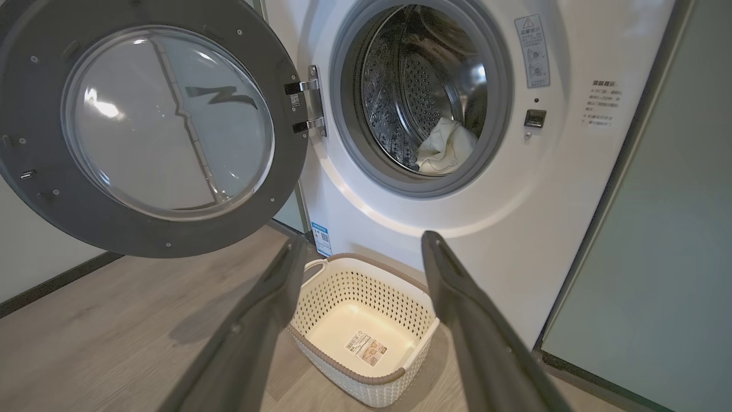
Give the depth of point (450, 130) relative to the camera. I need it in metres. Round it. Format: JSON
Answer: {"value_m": 0.57}
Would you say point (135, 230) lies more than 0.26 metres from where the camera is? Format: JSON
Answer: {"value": true}
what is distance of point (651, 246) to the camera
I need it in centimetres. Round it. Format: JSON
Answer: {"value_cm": 32}
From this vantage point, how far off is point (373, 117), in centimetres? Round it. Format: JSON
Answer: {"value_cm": 64}
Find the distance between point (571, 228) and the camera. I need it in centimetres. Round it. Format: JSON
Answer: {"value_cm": 37}
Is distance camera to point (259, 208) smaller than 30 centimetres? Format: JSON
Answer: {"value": false}
